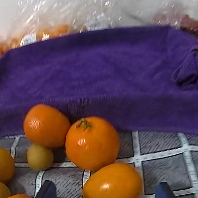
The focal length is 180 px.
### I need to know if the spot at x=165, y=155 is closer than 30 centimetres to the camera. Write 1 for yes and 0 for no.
1

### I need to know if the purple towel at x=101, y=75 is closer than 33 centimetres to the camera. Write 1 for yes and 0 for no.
1

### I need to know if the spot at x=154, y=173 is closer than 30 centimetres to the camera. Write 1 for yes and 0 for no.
1

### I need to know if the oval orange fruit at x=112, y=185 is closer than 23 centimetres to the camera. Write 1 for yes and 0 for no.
1

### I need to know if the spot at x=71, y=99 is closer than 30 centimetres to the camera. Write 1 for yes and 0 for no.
1

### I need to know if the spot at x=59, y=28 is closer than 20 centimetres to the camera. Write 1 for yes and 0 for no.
0

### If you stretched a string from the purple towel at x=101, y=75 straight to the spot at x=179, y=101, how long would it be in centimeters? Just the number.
12.8

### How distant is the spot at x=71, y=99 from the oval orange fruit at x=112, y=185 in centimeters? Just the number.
8.6

